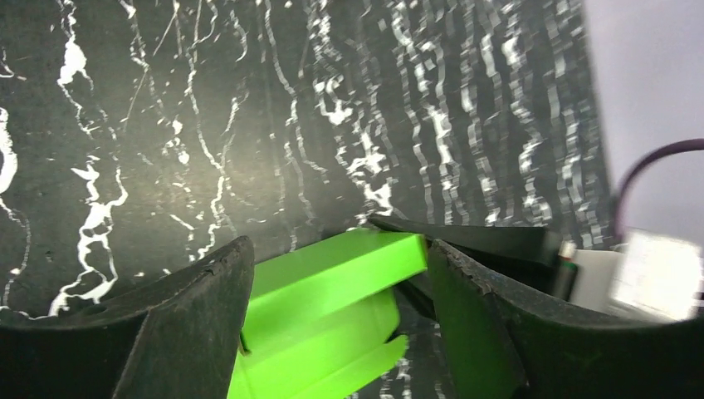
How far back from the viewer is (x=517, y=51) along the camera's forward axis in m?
0.486

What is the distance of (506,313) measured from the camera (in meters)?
0.078

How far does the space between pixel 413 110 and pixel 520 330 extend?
0.325 meters

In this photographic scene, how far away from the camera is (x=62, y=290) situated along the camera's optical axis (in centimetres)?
20.7

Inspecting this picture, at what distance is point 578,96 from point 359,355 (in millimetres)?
537

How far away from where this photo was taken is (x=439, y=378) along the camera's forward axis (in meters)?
0.354

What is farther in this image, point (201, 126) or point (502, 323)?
point (201, 126)

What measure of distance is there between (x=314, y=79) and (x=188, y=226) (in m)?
0.161

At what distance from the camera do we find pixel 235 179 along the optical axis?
26.7cm

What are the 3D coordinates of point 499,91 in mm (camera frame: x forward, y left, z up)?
(455, -196, 142)

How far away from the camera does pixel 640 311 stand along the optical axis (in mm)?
147

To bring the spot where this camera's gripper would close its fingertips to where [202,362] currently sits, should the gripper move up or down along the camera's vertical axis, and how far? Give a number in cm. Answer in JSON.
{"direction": "down", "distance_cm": 2.5}

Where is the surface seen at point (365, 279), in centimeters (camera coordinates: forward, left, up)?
(21.5, -1.2, -4.6)

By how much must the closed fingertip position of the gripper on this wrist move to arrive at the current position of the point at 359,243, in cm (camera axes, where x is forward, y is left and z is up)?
(9.7, -1.2, -1.0)

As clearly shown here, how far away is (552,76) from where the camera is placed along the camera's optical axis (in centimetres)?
53.0

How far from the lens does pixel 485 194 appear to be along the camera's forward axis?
1.376ft

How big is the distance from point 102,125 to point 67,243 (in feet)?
0.246

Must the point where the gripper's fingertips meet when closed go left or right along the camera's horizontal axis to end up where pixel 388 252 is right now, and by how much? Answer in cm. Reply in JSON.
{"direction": "right", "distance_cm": 2.9}

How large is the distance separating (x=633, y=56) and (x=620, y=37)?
3.9 cm

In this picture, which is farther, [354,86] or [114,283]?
[354,86]

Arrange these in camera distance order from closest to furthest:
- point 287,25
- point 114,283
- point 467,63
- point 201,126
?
point 114,283 < point 201,126 < point 287,25 < point 467,63

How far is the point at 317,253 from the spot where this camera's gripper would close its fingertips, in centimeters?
9.7

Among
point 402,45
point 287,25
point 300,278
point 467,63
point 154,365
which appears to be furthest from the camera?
point 467,63

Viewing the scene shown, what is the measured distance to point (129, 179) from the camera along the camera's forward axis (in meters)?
0.231

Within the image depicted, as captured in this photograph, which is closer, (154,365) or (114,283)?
(154,365)

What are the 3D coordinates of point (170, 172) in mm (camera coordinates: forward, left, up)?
(244, 119, 21)

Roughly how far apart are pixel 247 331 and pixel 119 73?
0.187 m
